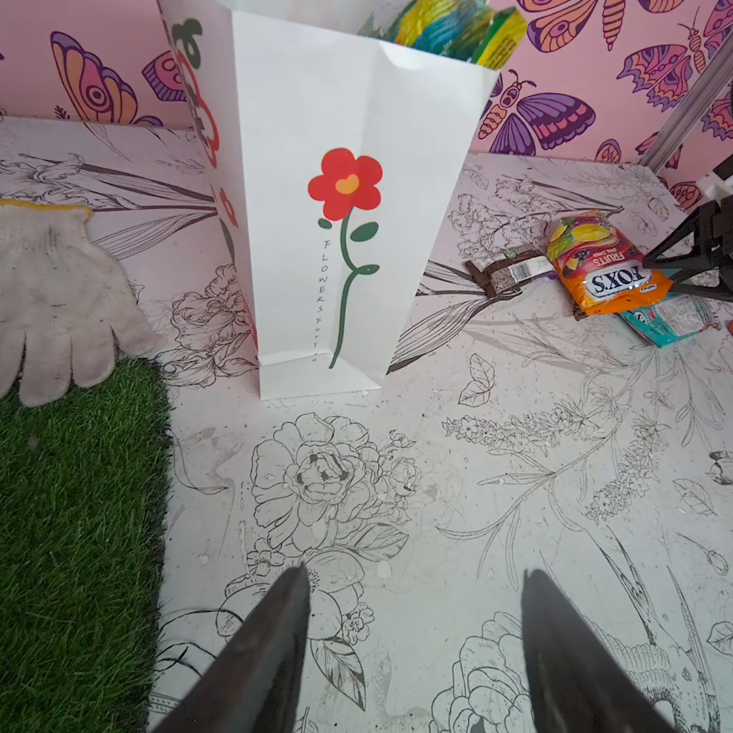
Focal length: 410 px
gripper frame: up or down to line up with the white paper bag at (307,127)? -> Up.
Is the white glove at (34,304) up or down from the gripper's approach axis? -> Down.
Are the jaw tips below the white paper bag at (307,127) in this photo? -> Yep.
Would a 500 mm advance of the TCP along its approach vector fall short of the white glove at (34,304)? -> Nope.
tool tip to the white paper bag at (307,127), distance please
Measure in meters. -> ~0.185 m.
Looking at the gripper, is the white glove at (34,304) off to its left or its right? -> Left.
